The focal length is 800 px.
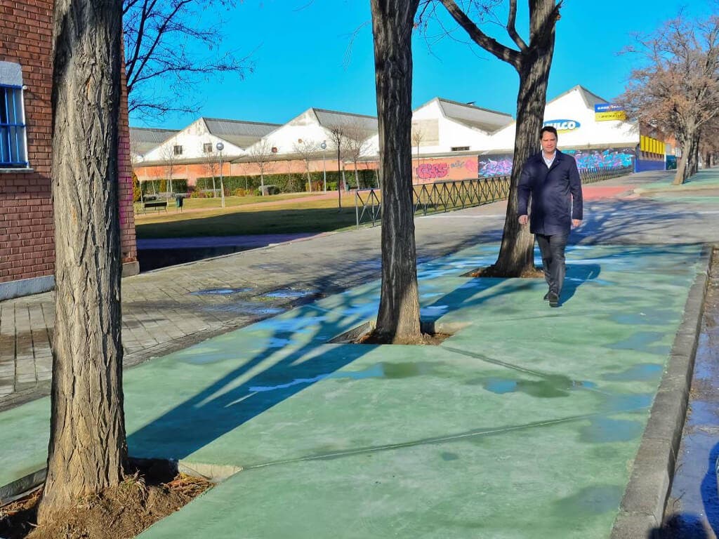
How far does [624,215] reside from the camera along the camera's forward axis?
72.0ft

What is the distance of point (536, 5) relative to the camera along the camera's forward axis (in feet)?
33.7

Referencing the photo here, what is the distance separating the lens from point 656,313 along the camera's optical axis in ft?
24.9

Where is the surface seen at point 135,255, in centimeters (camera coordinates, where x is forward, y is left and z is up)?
(1280, 360, 23)

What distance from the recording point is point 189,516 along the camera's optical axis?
3.34 metres

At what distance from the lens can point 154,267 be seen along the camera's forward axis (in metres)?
14.5

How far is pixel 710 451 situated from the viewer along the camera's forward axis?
4.27m

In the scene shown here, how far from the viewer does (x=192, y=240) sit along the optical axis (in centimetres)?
1964

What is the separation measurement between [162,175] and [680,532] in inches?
2976

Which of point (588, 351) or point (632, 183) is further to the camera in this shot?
point (632, 183)

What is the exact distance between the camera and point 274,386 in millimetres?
5453

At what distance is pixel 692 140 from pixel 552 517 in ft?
169

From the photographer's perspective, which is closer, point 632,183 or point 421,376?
point 421,376

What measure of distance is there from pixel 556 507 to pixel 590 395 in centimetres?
178

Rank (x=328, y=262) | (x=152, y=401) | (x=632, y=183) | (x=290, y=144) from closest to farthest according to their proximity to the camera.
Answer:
1. (x=152, y=401)
2. (x=328, y=262)
3. (x=632, y=183)
4. (x=290, y=144)

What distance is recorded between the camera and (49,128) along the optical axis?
11.1 metres

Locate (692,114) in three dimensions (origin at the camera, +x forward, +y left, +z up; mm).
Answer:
(43000, -17972, 8390)

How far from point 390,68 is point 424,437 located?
11.8ft

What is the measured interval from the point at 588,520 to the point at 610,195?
31994mm

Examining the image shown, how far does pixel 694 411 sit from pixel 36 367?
496 centimetres

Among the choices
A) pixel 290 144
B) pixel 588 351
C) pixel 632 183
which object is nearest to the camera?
pixel 588 351

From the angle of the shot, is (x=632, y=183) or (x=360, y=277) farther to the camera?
(x=632, y=183)

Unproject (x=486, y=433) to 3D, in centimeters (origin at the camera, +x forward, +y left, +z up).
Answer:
(428, -68, -88)
